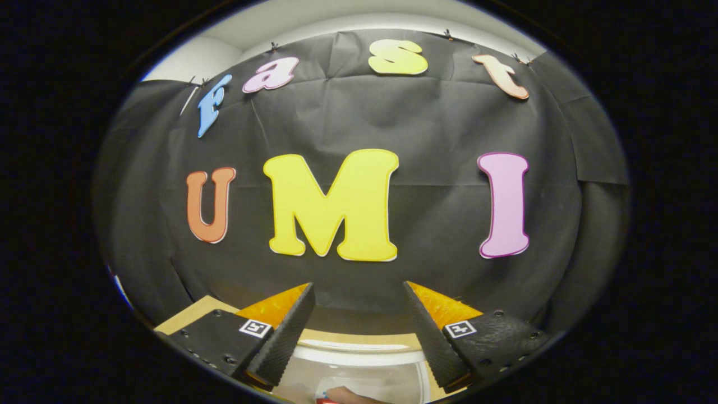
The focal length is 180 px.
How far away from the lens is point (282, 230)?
445mm

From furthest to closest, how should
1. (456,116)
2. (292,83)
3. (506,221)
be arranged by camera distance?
(292,83) → (456,116) → (506,221)

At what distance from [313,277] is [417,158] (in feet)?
1.444

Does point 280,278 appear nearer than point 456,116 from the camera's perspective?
No

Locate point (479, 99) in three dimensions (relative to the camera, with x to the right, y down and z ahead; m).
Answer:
(0.344, -0.358, 0.336)

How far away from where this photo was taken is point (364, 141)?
40.2 cm

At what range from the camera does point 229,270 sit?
0.463 meters

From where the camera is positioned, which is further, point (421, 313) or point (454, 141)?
point (454, 141)

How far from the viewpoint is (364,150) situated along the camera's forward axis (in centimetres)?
40.0

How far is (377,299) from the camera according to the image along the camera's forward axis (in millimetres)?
430

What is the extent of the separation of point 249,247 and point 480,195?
2.155 feet

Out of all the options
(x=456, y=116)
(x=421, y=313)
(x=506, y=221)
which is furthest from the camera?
(x=456, y=116)

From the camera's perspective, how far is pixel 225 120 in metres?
0.439

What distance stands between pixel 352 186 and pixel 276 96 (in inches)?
16.80

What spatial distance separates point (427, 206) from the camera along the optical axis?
394mm

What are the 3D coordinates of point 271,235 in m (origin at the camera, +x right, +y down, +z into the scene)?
(-0.250, 0.085, 0.454)

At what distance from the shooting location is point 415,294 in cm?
12.1

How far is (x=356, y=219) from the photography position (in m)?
0.416

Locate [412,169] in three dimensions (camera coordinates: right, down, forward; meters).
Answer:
(0.117, -0.101, 0.393)

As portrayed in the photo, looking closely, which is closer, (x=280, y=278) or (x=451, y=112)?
(x=451, y=112)

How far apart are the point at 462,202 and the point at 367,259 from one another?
278mm

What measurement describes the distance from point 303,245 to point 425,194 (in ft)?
1.106

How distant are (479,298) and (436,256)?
252 mm
